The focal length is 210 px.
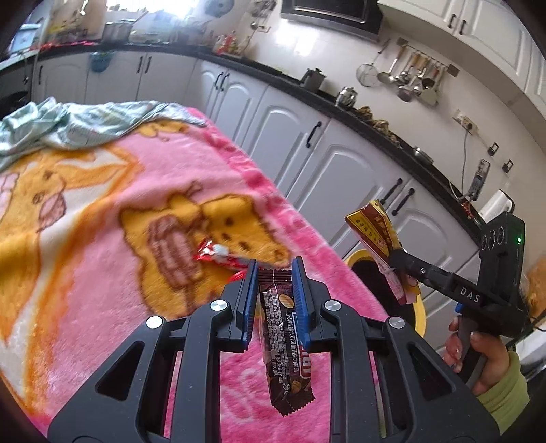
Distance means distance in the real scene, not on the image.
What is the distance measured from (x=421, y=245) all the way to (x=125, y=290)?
2.802 ft

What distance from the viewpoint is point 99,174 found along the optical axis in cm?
23.5

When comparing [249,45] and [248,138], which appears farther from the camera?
[249,45]

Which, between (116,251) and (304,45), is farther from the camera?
(304,45)

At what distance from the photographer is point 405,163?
24.06 inches

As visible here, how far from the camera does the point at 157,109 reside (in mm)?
461

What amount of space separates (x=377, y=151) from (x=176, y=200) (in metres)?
0.697

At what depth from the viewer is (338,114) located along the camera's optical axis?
0.727 metres

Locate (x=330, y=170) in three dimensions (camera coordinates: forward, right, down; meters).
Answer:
(0.831, 0.238, -0.189)

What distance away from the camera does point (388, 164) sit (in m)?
0.667

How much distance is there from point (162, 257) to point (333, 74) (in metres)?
1.513

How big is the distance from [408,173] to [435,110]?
2.266ft

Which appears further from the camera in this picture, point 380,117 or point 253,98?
point 380,117

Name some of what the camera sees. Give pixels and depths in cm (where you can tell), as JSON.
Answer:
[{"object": "pale green cloth", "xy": [78, 121]}, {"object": "pink blanket", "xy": [102, 259], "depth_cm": 16.3}, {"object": "brown chocolate-bar wrapper", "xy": [283, 344], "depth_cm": 8.4}, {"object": "red wrapper", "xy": [213, 254], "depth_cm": 22.5}]

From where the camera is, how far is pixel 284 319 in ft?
0.304

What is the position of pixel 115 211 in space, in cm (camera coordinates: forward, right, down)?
(20.4, -19.2, -0.7)

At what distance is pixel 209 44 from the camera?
1417 mm

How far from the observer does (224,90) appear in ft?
3.650
